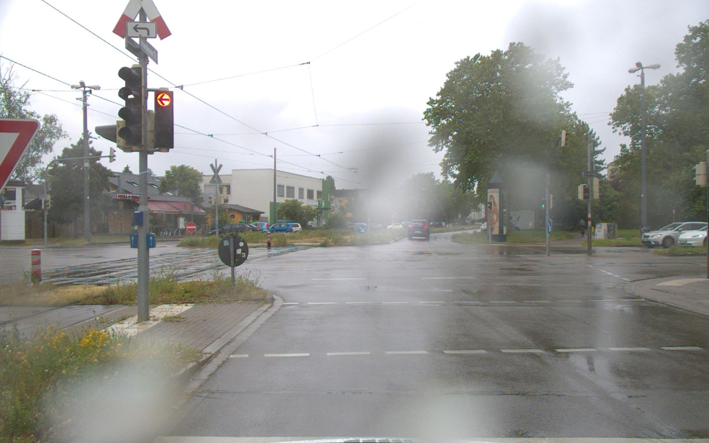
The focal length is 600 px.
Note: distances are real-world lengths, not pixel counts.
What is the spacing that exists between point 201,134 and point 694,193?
59508mm

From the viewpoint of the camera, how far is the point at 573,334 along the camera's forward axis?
807cm

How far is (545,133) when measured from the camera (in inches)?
1874

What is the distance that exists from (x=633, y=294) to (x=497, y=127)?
128ft

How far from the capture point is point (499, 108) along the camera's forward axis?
1938 inches

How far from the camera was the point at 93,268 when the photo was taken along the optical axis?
4.00 m

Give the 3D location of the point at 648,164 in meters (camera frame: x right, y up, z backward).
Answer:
(19.65, 3.44, -40.70)

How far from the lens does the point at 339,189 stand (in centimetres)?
3597

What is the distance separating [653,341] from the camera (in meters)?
7.68

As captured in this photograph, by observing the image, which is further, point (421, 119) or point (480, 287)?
point (421, 119)

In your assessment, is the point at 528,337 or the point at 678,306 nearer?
the point at 528,337

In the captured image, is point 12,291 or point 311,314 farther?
point 12,291

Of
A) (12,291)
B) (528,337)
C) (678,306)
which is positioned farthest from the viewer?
(12,291)

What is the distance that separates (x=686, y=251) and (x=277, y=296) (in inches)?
765

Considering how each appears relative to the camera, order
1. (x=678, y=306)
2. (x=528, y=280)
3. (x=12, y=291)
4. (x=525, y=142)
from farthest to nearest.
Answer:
(x=525, y=142), (x=528, y=280), (x=12, y=291), (x=678, y=306)

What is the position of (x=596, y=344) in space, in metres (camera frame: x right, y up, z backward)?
(2.98, -1.52, -7.53)

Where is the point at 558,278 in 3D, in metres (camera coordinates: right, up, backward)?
(5.27, -1.53, -15.88)

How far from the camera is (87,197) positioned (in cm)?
4205

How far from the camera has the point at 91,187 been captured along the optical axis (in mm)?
49281

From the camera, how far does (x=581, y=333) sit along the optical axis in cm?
821

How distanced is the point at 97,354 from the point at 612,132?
4250 centimetres

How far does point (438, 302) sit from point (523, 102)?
1607 inches

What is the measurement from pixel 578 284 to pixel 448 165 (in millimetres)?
41801
